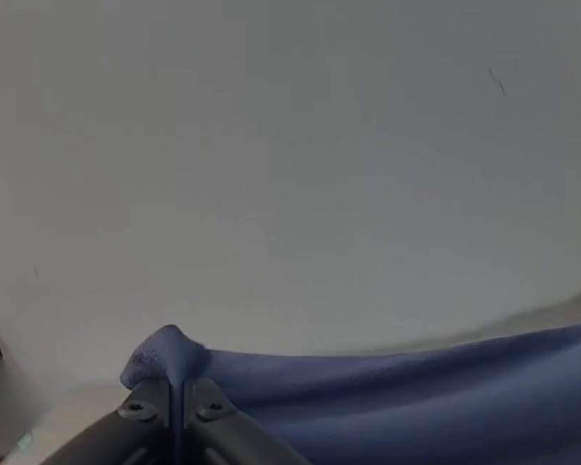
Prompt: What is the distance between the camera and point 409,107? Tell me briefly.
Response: 37.7 in from the camera.

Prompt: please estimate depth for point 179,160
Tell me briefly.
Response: It's 38.0 in away.

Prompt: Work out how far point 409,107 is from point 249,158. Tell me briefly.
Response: Best guess: 16.3 in.

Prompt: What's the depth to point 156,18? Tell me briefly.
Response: 34.9 in from the camera.

